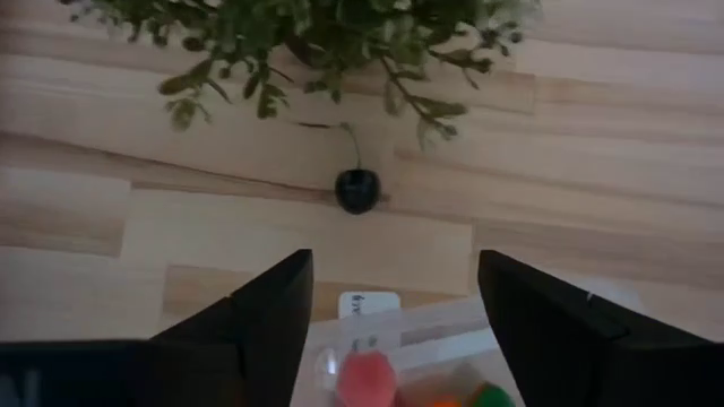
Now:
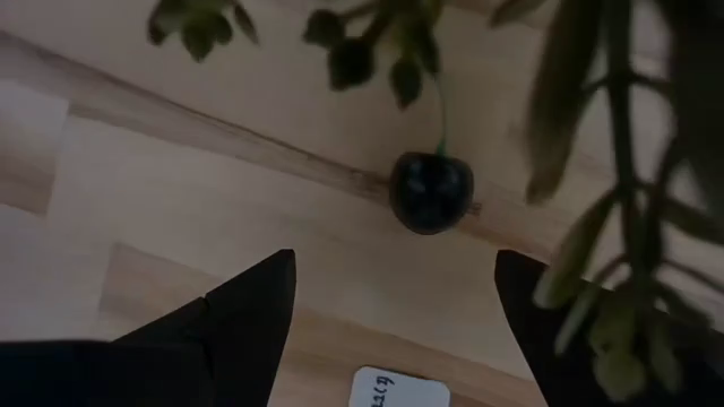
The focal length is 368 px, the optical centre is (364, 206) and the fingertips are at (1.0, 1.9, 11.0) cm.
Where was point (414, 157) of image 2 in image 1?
[345, 173]
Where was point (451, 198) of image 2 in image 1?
[369, 190]
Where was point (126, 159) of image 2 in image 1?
[171, 210]
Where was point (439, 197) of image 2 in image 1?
[362, 190]
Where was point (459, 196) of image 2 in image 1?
[373, 188]
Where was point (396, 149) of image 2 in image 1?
[335, 172]
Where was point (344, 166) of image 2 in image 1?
[306, 188]
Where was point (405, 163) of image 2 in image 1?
[341, 177]
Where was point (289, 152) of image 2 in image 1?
[272, 186]
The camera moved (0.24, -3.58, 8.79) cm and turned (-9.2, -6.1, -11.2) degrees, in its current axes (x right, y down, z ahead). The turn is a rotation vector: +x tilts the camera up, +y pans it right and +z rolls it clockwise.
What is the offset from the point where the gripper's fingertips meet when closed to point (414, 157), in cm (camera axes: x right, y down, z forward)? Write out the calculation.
Same point in image 1: (345, 173)
Lens distortion: small
Corrected for the turn = (345, 173) rotated by (9.2, 6.1, 11.2) degrees = (397, 113)
Parallax in y = 113 − 157 = -44 px
Pixels from centre = 113 − 206 = -93 px
Depth = (focal length × move down − pixels from centre × move ahead) / parallax = (368 × (-3.58) − (-93) × 8.79) / (-44) = (-1317.44 − (-817.47)) / (-44) = -499.97 / (-44) = 11.4 cm
Right of the camera = (x − centre x) × depth / focal length = (414 − 364) × 11.4 / 368 = 1.5 cm
Down from the camera = (y − centre y) × depth / focal length = (157 − 206) × 11.4 / 368 = -1.5 cm
From the fingertips = (right, down, depth) − fingertips = (1.5, -1.5, 11.4) − (1.0, 1.9, 11.0) = (0.5, -3.4, 0.4) cm
Is that point where the fingertips would close? no
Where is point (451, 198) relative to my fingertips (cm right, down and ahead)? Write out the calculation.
Same point in image 1: (369, 190)
Lens distortion: small
Corrected for the turn = (369, 190) rotated by (9.2, 6.1, 11.2) degrees = (418, 135)
Parallax in y = 135 − 198 = -63 px
Pixels from centre = 135 − 206 = -71 px
Depth = (focal length × move down − pixels from centre × move ahead) / parallax = (368 × (-3.58) − (-71) × 8.79) / (-63) = (-1317.44 − (-624.09)) / (-63) = -693.35 / (-63) = 11.0 cm
Right of the camera = (x − centre x) × depth / focal length = (451 − 364) × 11.0 / 368 = 2.6 cm
Down from the camera = (y − centre y) × depth / focal length = (198 − 206) × 11.0 / 368 = -0.2 cm
From the fingertips = (right, down, depth) − fingertips = (2.6, -0.2, 11.0) − (1.0, 1.9, 11.0) = (1.6, -2.1, 0.0) cm
Is that point where the fingertips would close? no
